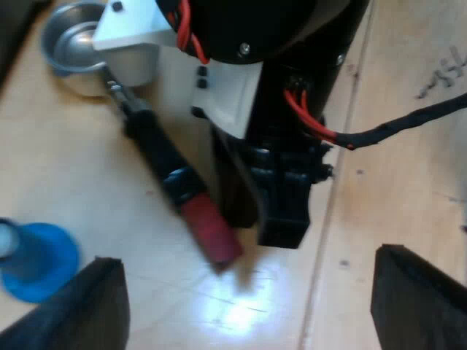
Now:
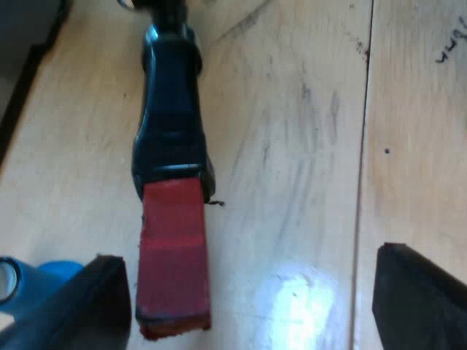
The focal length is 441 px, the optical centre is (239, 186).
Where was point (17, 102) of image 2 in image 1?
[14, 58]
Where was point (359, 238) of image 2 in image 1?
[324, 245]
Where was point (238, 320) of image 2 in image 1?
[206, 303]
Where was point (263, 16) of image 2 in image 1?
hidden
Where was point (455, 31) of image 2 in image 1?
[437, 72]
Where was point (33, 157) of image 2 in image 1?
[23, 116]
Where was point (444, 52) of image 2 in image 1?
[423, 90]
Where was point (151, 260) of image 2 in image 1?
moved
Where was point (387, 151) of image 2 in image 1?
[360, 172]
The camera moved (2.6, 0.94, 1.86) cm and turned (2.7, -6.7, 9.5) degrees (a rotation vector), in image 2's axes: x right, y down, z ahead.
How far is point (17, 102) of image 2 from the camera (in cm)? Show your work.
Match in image 1: (14, 58)
Lens distortion: small
With the camera's turn undone = (14, 58) rotated by (-2.7, 6.7, -9.5) degrees = (62, 118)
Parallax in x = 62 - 17 = 45 px
Pixels from centre = 62 - 239 = -177 px
Depth = (focal length × move right - pixels from centre × move ahead) / parallax = (441 × 2.6 - (-177) × 1.86) / 45 = (1146.6 - (-329.22)) / 45 = 1475.82 / 45 = 32.8 cm
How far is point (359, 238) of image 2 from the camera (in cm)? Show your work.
Match in image 1: (324, 245)
Lens distortion: small
With the camera's turn undone = (324, 245) rotated by (-2.7, 6.7, -9.5) degrees = (390, 249)
Parallax in x = 390 - 359 = 31 px
Pixels from centre = 390 - 239 = 151 px
Depth = (focal length × move right - pixels from centre × move ahead) / parallax = (441 × 2.6 - 151 × 1.86) / 31 = (1146.6 - 280.86) / 31 = 865.74 / 31 = 27.9 cm
